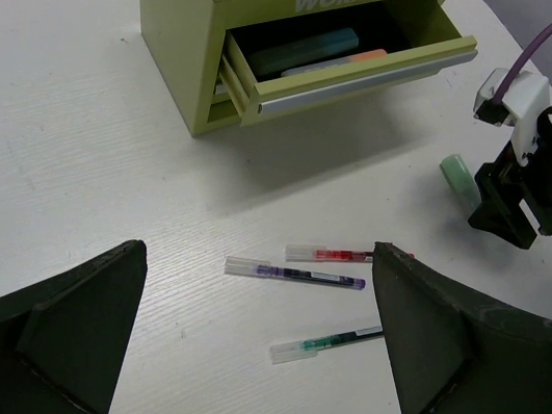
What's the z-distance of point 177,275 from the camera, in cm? Approx. 37.3 centimetres
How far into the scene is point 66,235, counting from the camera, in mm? Approx. 359 millimetres
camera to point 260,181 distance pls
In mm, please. Approx. 433 millimetres
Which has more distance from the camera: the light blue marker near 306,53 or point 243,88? The light blue marker near 306,53
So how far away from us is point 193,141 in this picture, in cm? Approx. 43.0 centimetres
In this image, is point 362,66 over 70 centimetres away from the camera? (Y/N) N
